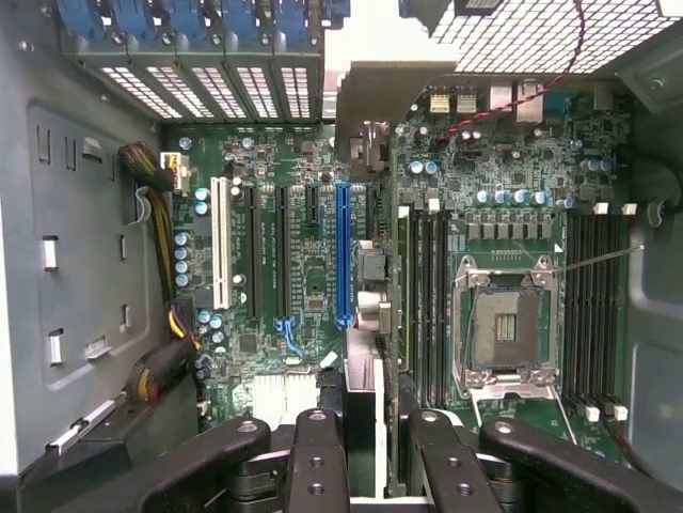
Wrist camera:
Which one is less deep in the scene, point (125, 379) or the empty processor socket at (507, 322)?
point (125, 379)

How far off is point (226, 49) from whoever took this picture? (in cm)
It's roughly 17.6 centimeters from the lens.

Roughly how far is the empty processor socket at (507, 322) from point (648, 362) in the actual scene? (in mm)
Approximately 99 millimeters.

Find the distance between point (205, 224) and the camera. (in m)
It's 0.280 meters away.

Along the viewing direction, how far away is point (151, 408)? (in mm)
Point (151, 408) sits about 212 millimeters away.

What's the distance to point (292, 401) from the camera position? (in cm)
About 29.1 centimeters from the camera.

